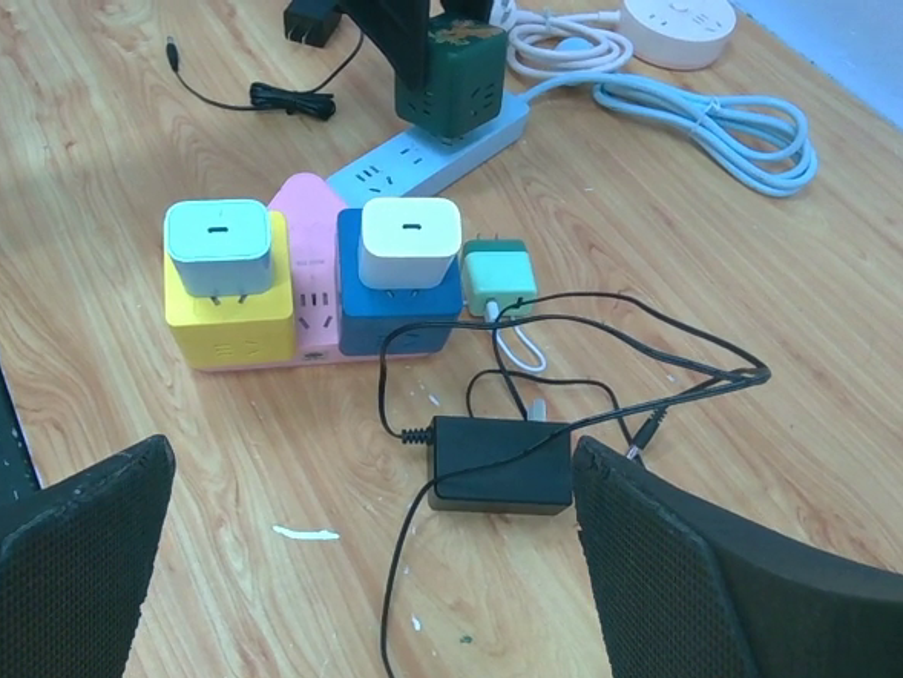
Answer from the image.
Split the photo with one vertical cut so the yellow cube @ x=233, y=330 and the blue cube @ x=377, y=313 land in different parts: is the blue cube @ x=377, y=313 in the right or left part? Right.
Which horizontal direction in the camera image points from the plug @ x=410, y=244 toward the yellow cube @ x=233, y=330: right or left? Left.
